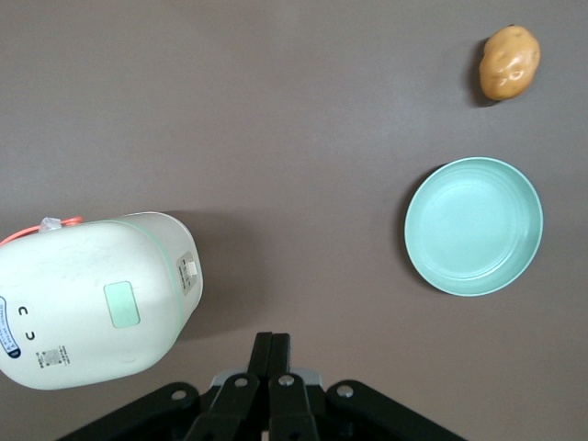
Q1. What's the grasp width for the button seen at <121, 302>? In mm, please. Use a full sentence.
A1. Width-wise, the button seen at <121, 302> comes in at 25 mm.

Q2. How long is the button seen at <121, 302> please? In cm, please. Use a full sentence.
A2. A ruler laid along the button seen at <121, 302> would read about 4.4 cm.

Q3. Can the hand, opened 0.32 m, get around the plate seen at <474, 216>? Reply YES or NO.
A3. YES

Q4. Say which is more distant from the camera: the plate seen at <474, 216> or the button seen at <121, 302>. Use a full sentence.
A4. Depth comparison of the plate seen at <474, 216> and the button seen at <121, 302>: the farther is the plate.

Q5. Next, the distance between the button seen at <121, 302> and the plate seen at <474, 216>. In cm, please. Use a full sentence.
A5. Between the button seen at <121, 302> and the plate seen at <474, 216>, the distance is 46.3 cm.

